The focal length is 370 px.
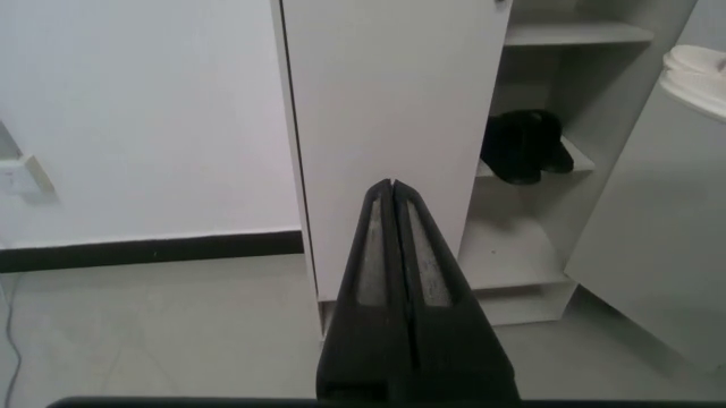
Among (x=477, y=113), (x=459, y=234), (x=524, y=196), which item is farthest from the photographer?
(x=524, y=196)

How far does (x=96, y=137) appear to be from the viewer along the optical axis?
71.4 centimetres

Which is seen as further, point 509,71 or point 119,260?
point 119,260

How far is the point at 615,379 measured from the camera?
70.2 centimetres

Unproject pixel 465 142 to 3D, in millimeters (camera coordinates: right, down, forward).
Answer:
(138, -89, 490)

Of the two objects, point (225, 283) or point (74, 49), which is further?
point (225, 283)

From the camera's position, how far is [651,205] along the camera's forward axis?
0.536m

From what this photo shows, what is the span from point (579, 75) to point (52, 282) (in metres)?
1.193

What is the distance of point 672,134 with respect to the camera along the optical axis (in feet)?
1.596

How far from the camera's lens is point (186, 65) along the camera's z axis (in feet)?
2.136

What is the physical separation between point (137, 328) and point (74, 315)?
155 millimetres

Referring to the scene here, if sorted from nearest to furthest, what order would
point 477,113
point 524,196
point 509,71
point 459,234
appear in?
point 477,113
point 459,234
point 509,71
point 524,196

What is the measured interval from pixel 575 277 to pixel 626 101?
1.031 ft

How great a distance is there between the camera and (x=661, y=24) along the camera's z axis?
18.99 inches

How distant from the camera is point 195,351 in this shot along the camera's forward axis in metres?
0.736

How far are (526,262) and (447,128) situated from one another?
1.298 feet

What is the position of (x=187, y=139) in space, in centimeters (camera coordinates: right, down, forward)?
(-34.0, -13.7, 73.4)

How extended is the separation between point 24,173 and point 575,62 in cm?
105.4

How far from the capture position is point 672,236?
52.5 cm

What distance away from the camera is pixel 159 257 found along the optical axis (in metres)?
0.886

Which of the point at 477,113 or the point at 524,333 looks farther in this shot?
the point at 524,333

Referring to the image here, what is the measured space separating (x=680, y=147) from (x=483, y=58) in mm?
298

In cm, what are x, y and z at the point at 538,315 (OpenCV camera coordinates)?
(37.6, 22.5, 78.5)
